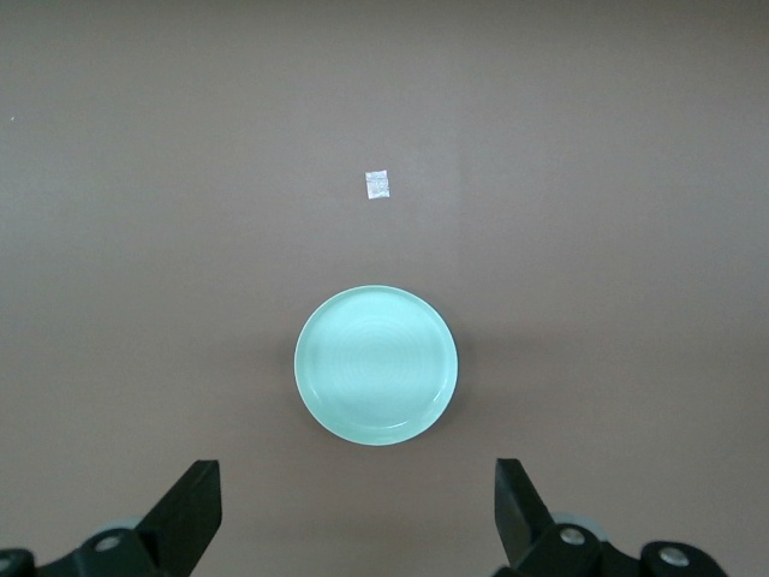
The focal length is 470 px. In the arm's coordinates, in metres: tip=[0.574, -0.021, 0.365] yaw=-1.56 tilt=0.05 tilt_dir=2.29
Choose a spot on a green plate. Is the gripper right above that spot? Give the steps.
Green plate: at (375, 364)
Spot straight below the gripper: (392, 308)
Offset right in the picture ≈ -0.021 m
Offset up in the picture ≈ -0.066 m
Picture right, in the arm's axes = (cos(yaw), sin(yaw)) = (cos(-1.56), sin(-1.56)) = (0.011, -1.000)
Picture up, in the arm's axes = (-sin(yaw), cos(yaw)) = (1.000, 0.011)
Move = offset right × picture right + offset up × picture up = -0.021 × (0.011, -1.000) + (-0.066) × (1.000, 0.011) = (-0.066, 0.020) m
New position = tip + move = (0.574, -0.021) + (-0.066, 0.020) = (0.508, -0.001) m
Length of the move = √((-0.066)² + 0.020²) = 0.069 m
Lined up (within 0.02 m)? 0.069 ≥ 0.02, so no
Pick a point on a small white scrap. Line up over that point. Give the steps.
Small white scrap: at (379, 184)
Spot straight below the gripper: (392, 308)
Offset right in the picture ≈ -0.013 m
Offset up in the picture ≈ 0.138 m
Picture right, in the arm's axes = (cos(yaw), sin(yaw)) = (cos(-1.56), sin(-1.56)) = (0.011, -1.000)
Picture up, in the arm's axes = (-sin(yaw), cos(yaw)) = (1.000, 0.011)
Move = offset right × picture right + offset up × picture up = -0.013 × (0.011, -1.000) + 0.138 × (1.000, 0.011) = (0.138, 0.015) m
New position = tip + move = (0.574, -0.021) + (0.138, 0.015) = (0.712, -0.006) m
Length of the move = √(0.138² + 0.015²) = 0.139 m
Lined up to begin with (within 0.02 m)? 0.139 ≥ 0.02, so no
